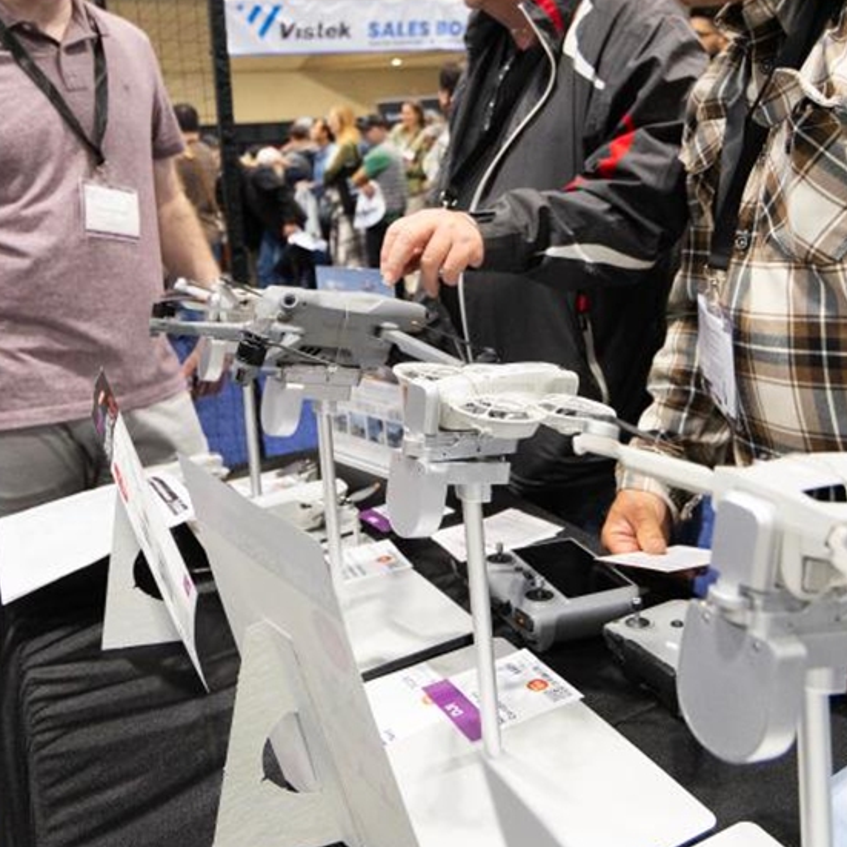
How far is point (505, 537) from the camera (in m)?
1.060
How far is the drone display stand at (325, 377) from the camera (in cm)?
84.2
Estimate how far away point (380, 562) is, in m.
1.005
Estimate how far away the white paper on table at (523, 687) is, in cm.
73.8
